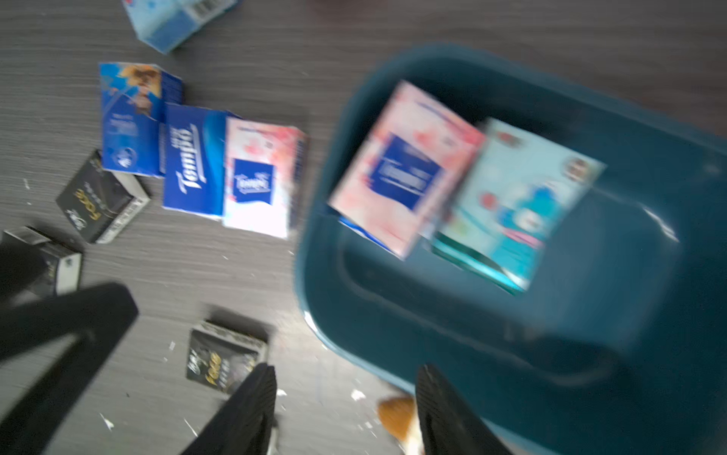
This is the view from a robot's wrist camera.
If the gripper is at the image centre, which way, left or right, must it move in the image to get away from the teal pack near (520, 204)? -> Left
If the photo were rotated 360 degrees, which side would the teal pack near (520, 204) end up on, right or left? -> Right
